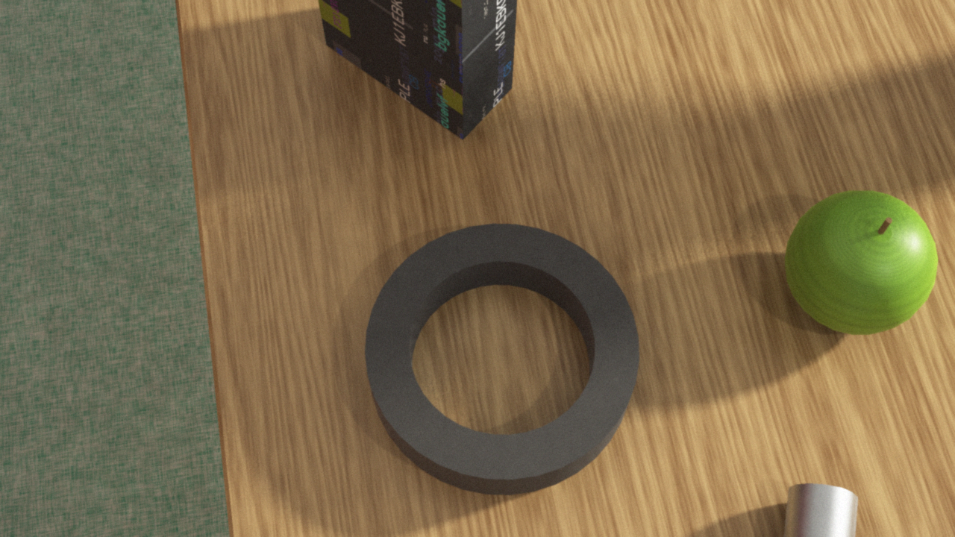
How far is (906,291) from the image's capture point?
469 millimetres

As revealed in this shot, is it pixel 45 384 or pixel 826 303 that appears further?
pixel 45 384

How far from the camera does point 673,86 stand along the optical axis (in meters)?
0.566

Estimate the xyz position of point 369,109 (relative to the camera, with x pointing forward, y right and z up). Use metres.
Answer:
(0.559, -0.051, 0.075)

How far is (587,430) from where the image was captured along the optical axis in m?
0.467

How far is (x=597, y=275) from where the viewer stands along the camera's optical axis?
0.496 metres

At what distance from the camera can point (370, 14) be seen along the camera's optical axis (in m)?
0.518

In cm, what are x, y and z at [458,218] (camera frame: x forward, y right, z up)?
(53.5, -0.9, 2.3)

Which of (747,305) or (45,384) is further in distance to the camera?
(45,384)

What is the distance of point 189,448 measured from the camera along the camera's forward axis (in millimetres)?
1209

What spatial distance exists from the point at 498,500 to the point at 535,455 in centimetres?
3.0

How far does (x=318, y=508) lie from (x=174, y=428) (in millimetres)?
785

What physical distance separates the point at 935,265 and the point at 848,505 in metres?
0.105

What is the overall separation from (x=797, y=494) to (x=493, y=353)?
13.7 cm

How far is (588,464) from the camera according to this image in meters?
0.486

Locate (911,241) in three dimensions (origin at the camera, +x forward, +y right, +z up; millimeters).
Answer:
(470, 173, 11)

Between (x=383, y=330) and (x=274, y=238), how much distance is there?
0.079 metres

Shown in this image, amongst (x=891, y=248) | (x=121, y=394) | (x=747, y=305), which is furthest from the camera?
(x=121, y=394)

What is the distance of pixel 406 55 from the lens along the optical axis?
0.524 m

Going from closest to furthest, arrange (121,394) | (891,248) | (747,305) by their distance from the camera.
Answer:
(891,248) → (747,305) → (121,394)

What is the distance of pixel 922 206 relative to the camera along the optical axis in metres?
0.539

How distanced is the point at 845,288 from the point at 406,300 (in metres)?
0.177

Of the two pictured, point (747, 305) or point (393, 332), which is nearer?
point (393, 332)
